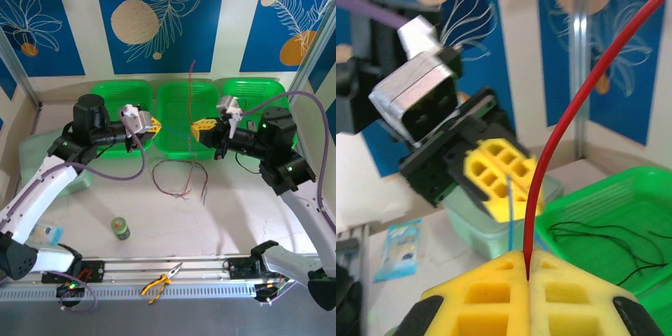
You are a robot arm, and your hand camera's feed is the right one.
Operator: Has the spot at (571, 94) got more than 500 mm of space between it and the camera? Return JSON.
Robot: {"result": true}
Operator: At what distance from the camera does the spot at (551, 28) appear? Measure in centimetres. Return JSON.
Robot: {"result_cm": 76.8}
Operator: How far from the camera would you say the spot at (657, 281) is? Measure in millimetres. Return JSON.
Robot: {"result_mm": 413}
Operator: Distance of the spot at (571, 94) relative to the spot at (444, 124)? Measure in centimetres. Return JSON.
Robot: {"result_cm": 74.8}
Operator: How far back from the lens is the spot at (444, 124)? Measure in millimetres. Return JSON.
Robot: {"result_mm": 222}
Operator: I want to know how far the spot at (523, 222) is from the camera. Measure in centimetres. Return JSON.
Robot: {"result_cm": 60.1}
